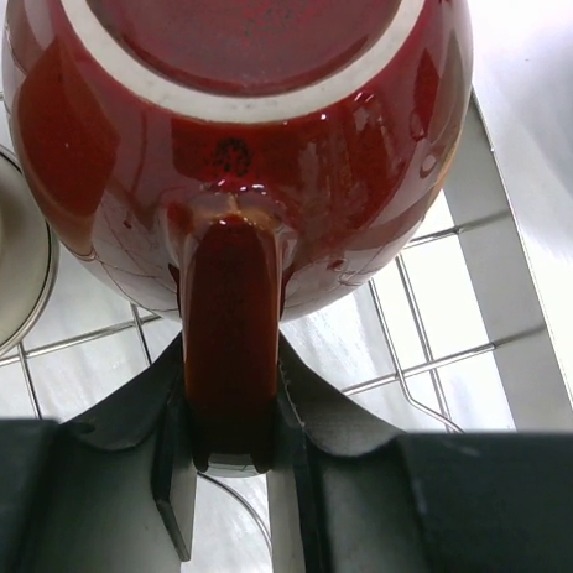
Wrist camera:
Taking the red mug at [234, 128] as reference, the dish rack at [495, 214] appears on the right side in the photo.
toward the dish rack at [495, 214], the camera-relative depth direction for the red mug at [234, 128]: farther
